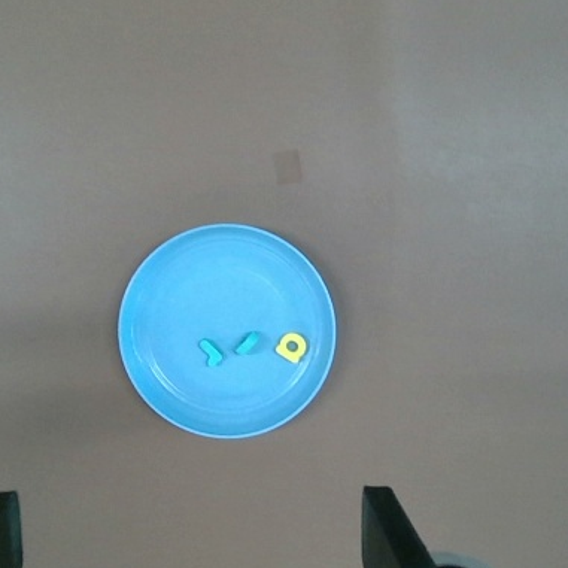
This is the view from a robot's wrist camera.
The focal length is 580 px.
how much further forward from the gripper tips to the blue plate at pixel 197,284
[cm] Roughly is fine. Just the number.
38
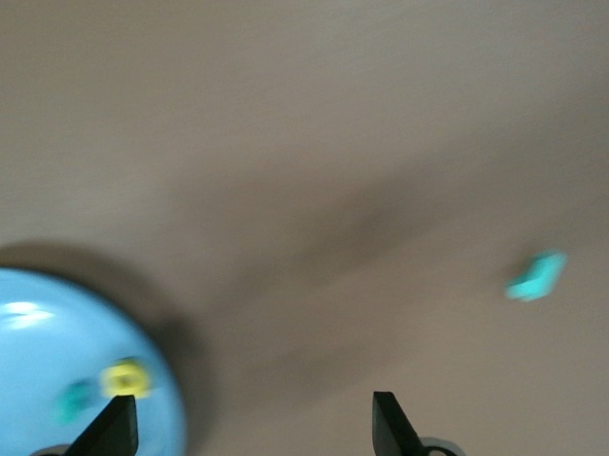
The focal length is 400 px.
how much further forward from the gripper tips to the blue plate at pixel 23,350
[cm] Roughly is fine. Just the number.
9
